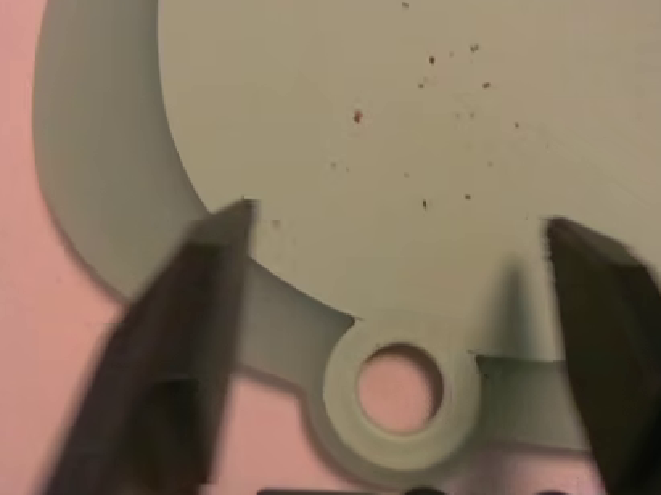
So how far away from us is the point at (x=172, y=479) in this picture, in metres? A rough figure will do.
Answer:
0.10 metres
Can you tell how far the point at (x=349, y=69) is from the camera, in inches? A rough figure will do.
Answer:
6 inches
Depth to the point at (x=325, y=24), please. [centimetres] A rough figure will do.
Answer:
16 centimetres
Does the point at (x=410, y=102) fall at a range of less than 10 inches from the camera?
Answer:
yep
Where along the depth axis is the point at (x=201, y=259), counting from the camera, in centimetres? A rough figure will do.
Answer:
11 centimetres
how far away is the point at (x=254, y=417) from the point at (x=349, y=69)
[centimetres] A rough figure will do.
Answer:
9 centimetres
